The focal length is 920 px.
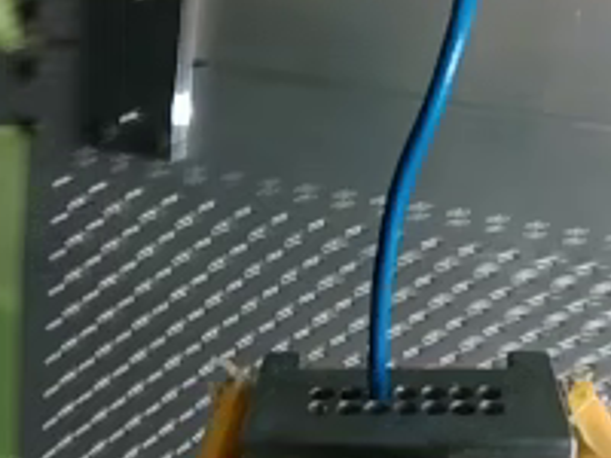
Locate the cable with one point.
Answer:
(420,145)

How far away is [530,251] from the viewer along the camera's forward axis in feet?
1.500

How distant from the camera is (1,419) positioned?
55.0 cm

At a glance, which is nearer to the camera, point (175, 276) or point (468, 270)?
point (468, 270)

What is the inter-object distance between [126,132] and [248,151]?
64 millimetres

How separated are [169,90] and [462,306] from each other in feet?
0.611

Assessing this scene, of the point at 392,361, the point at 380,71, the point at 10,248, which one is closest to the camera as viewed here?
the point at 380,71

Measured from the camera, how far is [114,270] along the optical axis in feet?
1.685

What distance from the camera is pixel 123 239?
50.8 centimetres

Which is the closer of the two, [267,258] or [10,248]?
[267,258]

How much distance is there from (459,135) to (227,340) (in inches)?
6.64

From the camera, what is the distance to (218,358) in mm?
510

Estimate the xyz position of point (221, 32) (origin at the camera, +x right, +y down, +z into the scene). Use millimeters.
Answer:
(-41, -98, 471)

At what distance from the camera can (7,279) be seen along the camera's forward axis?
53.0 cm

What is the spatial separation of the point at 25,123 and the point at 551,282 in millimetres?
287

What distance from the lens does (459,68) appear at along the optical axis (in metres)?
0.446

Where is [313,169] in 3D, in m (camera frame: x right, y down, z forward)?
(0.004, -0.030, 0.475)

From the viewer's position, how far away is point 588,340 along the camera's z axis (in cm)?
45.9
